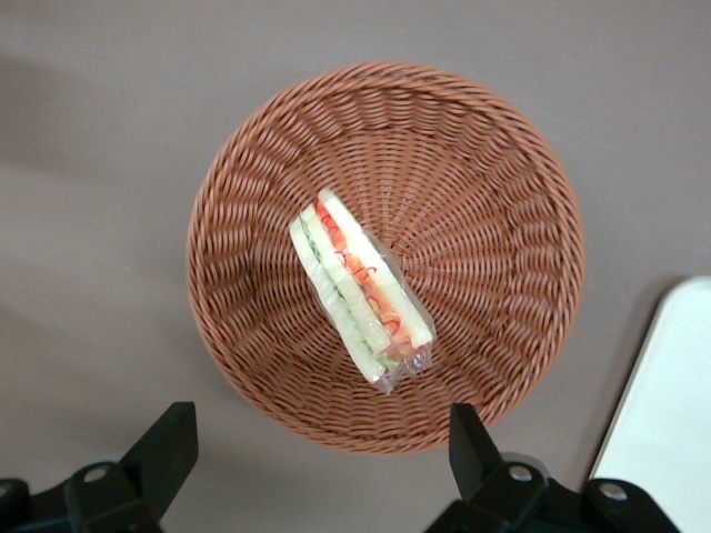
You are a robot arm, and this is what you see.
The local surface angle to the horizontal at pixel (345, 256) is 40 deg.
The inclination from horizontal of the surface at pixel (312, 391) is 60 deg.
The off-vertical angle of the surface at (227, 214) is 31 deg.
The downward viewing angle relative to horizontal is 81 deg.
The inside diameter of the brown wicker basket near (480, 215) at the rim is 0.27 m.
